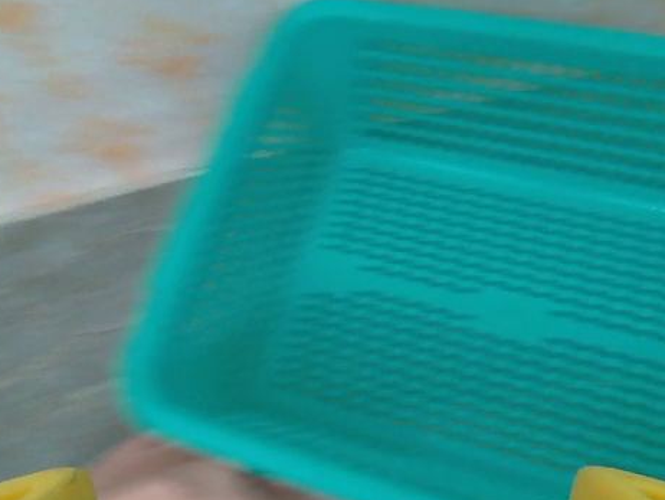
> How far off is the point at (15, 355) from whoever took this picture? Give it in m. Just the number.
0.383
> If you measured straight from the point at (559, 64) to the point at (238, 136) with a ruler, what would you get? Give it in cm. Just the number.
18.3
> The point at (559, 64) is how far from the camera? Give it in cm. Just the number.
31.9
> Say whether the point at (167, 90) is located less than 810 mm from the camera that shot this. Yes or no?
yes
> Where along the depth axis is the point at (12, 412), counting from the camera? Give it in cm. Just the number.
36.5
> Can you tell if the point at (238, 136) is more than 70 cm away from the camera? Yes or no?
no
